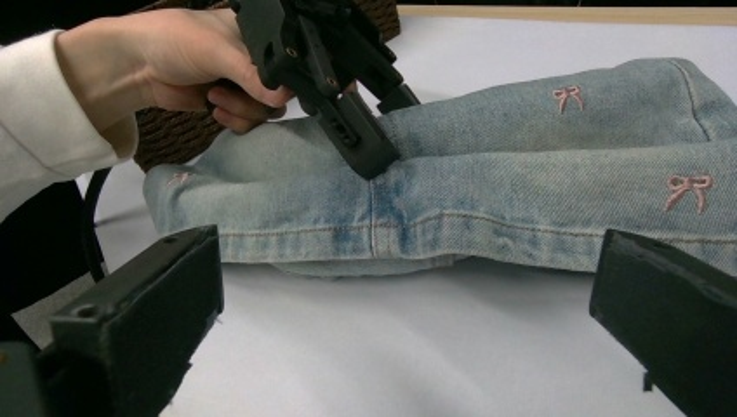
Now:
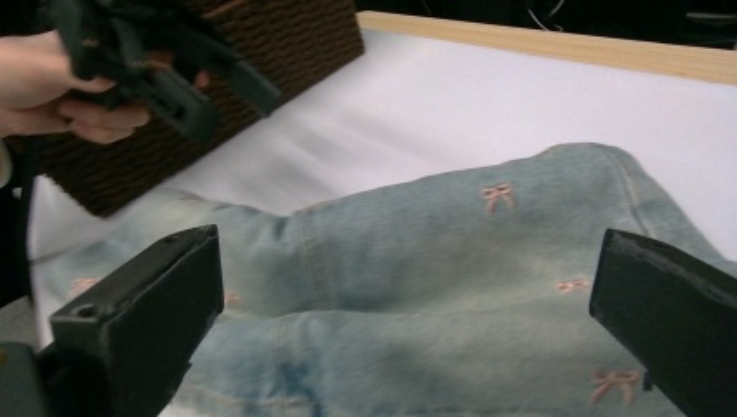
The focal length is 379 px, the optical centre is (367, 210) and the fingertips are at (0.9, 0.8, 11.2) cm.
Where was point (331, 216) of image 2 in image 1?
[409, 115]
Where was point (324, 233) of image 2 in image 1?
[403, 130]
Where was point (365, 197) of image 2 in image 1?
[441, 100]
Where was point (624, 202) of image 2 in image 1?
[686, 103]
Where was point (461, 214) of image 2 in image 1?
[534, 112]
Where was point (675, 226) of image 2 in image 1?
[734, 125]
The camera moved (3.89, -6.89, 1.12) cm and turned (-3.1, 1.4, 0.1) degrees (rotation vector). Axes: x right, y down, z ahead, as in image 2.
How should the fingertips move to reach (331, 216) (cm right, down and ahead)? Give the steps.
In image 1: (409, 115)
Lens distortion: small
Without the rotation = (409, 115) rotated by (3.1, -1.4, -0.1) degrees = (400, 93)
Shift in y = 93 − 216 = -123 px
Pixels from centre = 93 − 210 = -117 px
Depth = (focal length × move down − pixels from centre × move ahead) / shift = (379 × (-6.89) − (-117) × 1.12) / (-123) = (-2611.31 − (-131.04)) / (-123) = -2480.27 / (-123) = 20.2 cm
Right of the camera = (x − centre x) × depth / focal length = (331 − 367) × 20.2 / 379 = -1.9 cm
Down from the camera = (y − centre y) × depth / focal length = (216 − 210) × 20.2 / 379 = 0.3 cm
From the fingertips = (right, down, depth) − fingertips = (-1.9, 0.3, 20.2) − (0.9, 0.8, 11.2) = (-2.8, -0.5, 9.0) cm
Between the fingers? no
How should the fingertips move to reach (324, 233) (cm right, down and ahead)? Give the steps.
In image 1: (403, 130)
Lens distortion: small
Without the rotation = (403, 130) rotated by (3.1, -1.4, -0.1) degrees = (394, 108)
Shift in y = 108 − 233 = -125 px
Pixels from centre = 108 − 210 = -102 px
Depth = (focal length × move down − pixels from centre × move ahead) / shift = (379 × (-6.89) − (-102) × 1.12) / (-125) = (-2611.31 − (-114.24)) / (-125) = -2497.07 / (-125) = 20.0 cm
Right of the camera = (x − centre x) × depth / focal length = (324 − 367) × 20.0 / 379 = -2.3 cm
Down from the camera = (y − centre y) × depth / focal length = (233 − 210) × 20.0 / 379 = 1.2 cm
From the fingertips = (right, down, depth) − fingertips = (-2.3, 1.2, 20.0) − (0.9, 0.8, 11.2) = (-3.2, 0.4, 8.8) cm
Between the fingers? no
